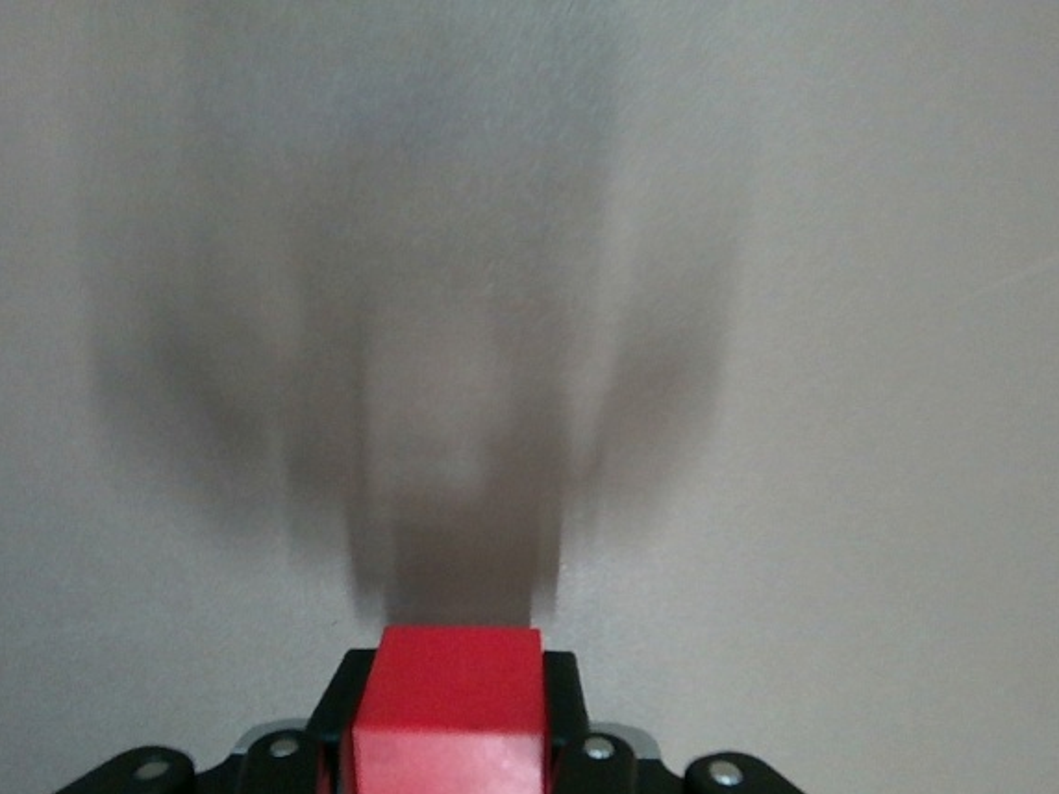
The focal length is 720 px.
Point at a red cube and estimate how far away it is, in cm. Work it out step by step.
Pixel: (448, 731)
Endpoints: (354, 753), (545, 753)
Size in pixels = 545 - 354 = 191 px
True size ≈ 3.2 cm
Depth = focal length × true size / size in pixels = 720 × 3.2 / 191 = 12.1 cm
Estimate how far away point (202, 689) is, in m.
0.182
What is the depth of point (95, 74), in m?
0.148
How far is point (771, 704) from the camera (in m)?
0.185
